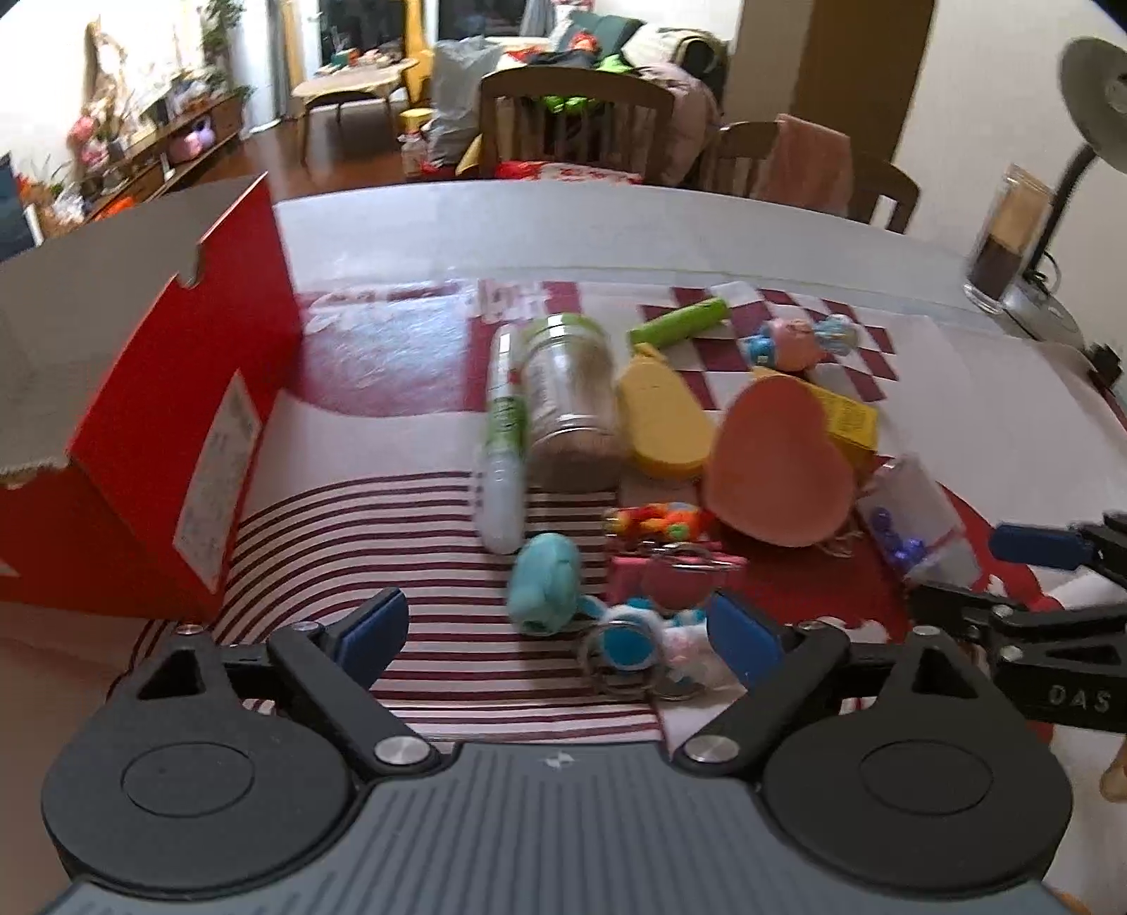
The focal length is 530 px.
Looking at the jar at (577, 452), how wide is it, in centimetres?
3.8
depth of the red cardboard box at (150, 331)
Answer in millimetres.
138
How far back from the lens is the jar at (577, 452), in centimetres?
21.2
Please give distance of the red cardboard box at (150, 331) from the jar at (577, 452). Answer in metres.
0.171
